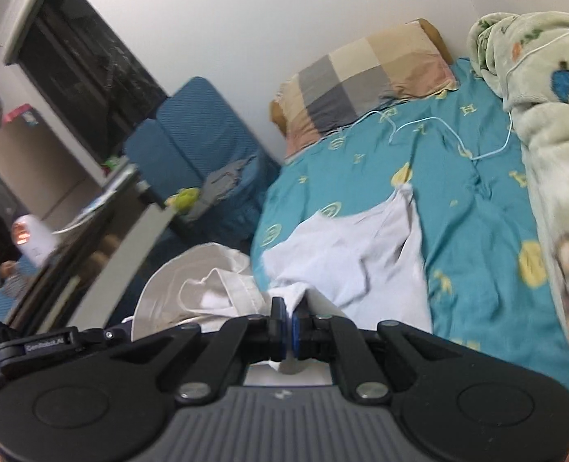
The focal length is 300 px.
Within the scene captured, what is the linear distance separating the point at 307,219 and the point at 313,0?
102.4 centimetres

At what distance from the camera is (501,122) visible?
1.756ft

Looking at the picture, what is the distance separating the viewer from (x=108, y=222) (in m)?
0.890

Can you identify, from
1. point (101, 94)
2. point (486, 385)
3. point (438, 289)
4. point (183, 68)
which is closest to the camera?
point (486, 385)

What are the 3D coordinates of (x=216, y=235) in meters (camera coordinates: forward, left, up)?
(1.365, 0.308, -0.019)

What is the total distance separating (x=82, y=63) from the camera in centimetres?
145.5

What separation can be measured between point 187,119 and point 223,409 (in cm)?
162.4

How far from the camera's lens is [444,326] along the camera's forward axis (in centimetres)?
32.5

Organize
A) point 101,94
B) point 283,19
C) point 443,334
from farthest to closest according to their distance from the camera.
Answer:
point 101,94 > point 283,19 > point 443,334

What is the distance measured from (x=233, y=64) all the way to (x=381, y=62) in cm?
72.1

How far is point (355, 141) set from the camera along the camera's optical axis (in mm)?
893

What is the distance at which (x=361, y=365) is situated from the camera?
66mm

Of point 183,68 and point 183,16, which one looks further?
point 183,68

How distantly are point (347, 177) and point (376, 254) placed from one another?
345 mm

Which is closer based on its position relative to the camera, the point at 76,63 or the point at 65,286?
the point at 65,286

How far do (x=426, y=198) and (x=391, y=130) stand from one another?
1.188 feet

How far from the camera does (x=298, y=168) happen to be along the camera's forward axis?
3.291 ft

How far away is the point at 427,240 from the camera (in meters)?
0.459

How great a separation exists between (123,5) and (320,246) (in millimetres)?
1629

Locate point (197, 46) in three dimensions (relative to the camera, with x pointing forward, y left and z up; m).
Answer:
(1.264, 0.430, 0.917)

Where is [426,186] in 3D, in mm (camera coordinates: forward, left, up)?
(567, -288, 90)

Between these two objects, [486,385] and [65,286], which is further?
[65,286]

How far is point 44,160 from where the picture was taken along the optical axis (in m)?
1.615
